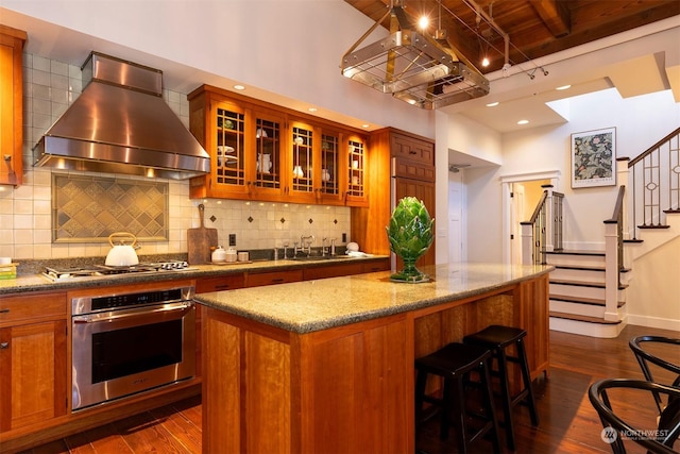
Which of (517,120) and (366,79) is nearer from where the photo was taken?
(366,79)

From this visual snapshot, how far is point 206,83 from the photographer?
3.05 m

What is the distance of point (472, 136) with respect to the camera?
5.94 m

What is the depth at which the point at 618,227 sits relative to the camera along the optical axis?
483cm

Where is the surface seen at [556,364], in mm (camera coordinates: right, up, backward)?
(2030, -1287, -3430)

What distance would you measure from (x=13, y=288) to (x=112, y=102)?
1392 millimetres

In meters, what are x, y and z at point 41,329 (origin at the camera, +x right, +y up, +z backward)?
(-1.74, -0.60, -2.14)

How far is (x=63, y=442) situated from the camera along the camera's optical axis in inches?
87.5

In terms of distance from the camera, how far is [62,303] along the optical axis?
2.19 m

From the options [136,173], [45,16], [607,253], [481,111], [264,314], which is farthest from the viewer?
[481,111]

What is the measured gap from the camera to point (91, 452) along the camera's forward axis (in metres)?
2.12

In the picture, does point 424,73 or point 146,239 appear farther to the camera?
point 146,239

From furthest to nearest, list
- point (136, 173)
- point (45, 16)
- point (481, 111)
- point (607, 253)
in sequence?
point (481, 111), point (607, 253), point (136, 173), point (45, 16)

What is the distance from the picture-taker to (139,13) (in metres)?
2.50

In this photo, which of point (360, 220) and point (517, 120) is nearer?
point (360, 220)

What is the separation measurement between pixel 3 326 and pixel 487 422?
2770 mm

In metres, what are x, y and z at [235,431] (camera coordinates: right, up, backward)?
(-0.44, -0.85, -1.53)

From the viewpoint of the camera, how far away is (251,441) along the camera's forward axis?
4.74ft

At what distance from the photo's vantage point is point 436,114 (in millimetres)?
5074

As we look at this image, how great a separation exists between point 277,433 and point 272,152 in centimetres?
281

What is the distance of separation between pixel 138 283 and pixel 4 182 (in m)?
0.99

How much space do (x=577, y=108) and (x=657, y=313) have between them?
3341 mm

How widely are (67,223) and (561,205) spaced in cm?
683
